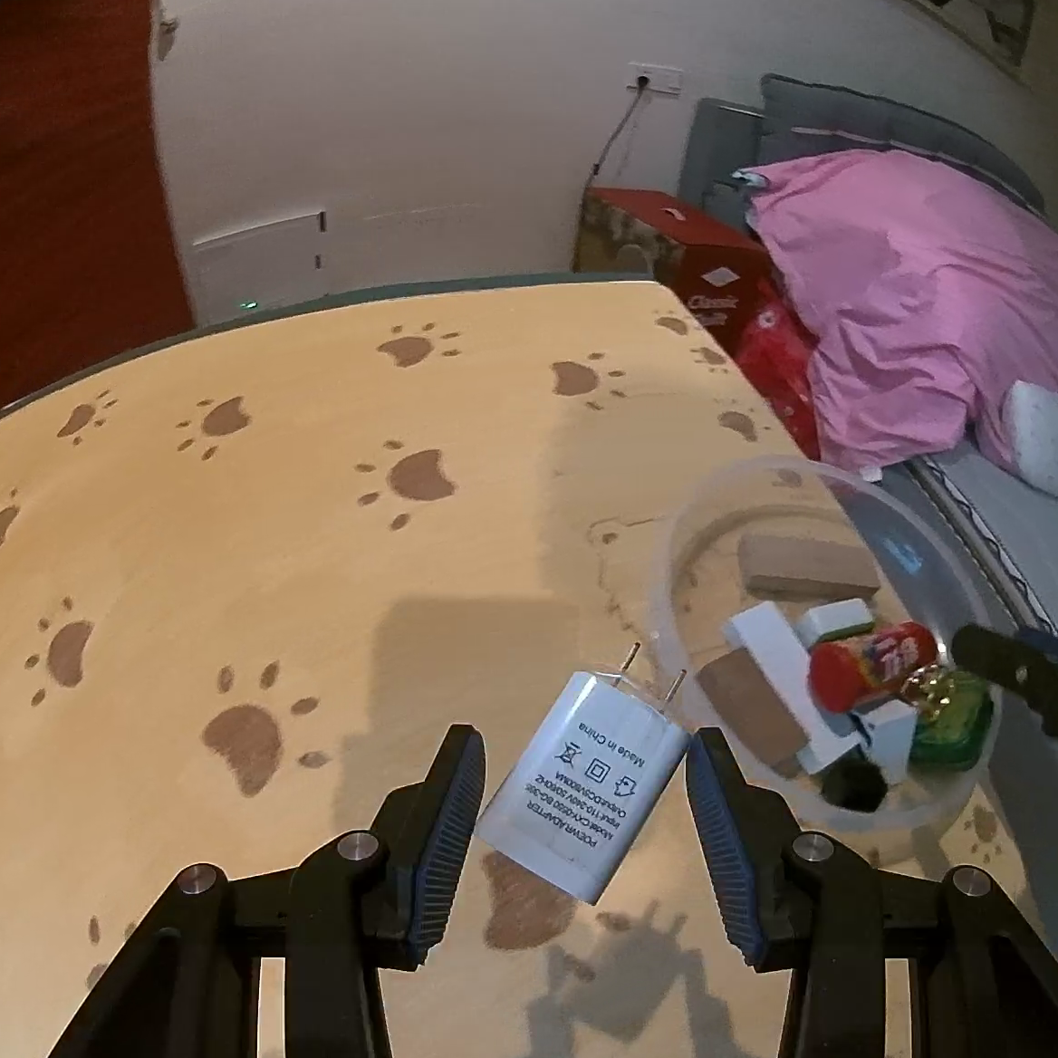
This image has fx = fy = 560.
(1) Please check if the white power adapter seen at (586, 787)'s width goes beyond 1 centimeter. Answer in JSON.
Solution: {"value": true}
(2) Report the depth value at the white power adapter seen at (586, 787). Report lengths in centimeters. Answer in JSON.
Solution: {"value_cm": 10.7}
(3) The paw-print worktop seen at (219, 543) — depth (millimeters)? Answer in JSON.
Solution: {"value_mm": 273}
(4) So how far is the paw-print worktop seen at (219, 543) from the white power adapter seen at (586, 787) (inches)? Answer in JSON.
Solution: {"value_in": 10.9}
